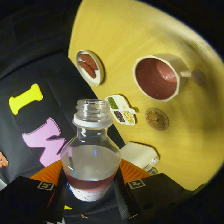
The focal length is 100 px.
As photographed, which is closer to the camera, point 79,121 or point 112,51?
point 79,121

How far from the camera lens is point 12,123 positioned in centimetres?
46.9

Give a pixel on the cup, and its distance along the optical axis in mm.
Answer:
[158,77], 194 mm

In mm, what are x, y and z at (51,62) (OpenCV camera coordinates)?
(-495, -515, 666)

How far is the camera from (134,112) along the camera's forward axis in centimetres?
41.8

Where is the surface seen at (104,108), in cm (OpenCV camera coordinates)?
(-0.6, -0.3, 9.1)

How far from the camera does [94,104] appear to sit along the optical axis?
0.288 ft

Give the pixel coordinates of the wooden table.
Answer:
[200,140]

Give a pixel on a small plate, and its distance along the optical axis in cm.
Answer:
(89, 67), 43.6 cm

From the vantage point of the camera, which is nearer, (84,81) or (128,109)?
(128,109)

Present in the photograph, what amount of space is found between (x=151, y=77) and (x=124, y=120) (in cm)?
35.4

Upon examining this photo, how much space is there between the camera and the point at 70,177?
0.08 metres

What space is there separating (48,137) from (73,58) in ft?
2.11

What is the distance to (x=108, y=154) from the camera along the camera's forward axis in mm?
93

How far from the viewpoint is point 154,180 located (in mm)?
71

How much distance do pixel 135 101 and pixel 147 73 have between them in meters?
0.22

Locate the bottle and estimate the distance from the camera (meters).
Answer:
[91,149], 0.089 meters

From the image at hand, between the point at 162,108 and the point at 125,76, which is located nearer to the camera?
the point at 162,108

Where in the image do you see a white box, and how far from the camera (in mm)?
(140, 154), 383 mm

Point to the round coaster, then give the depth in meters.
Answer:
(156,119), 0.342 meters

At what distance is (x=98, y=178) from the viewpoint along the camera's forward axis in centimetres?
8.2

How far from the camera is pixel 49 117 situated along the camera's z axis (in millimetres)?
588

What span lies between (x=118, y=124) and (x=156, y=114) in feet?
1.14
